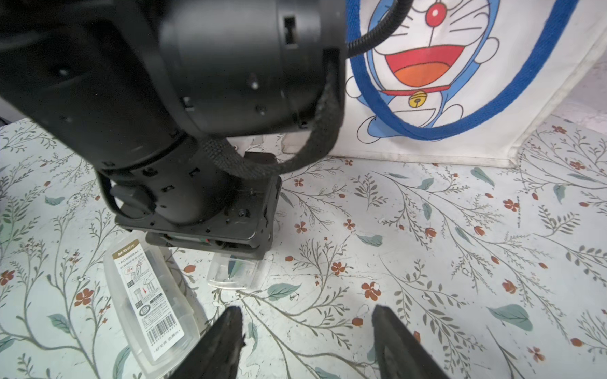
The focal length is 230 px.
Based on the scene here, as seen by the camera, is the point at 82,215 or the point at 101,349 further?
the point at 82,215

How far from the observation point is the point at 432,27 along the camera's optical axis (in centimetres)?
21.6

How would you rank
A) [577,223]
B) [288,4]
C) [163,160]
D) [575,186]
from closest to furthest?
[288,4]
[163,160]
[577,223]
[575,186]

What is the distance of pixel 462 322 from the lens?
0.20 m

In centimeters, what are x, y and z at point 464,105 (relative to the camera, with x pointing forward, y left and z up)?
(26.9, -19.2, 9.3)

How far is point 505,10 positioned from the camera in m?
0.21

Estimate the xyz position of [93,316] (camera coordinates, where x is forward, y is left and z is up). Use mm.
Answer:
(211, 191, -108)

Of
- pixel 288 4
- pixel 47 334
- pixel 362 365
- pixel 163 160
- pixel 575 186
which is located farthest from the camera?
pixel 575 186

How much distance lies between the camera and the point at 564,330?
0.621 feet

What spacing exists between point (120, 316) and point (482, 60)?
0.41 meters

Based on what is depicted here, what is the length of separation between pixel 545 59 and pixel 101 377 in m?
0.44

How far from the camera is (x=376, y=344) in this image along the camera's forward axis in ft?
0.29

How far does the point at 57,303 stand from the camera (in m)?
0.22

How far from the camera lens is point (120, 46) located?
7.8cm

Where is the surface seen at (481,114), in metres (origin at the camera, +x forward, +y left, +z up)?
(0.234, -0.186, 0.073)

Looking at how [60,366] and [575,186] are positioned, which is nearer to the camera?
[60,366]

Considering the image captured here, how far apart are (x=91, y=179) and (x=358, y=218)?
0.35 metres

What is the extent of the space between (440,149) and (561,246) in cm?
15.4

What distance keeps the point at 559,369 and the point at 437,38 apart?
28.2cm

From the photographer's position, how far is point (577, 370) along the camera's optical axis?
0.569 feet

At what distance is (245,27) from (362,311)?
212 millimetres

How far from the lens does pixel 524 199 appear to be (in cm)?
27.0

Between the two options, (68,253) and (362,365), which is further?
(68,253)
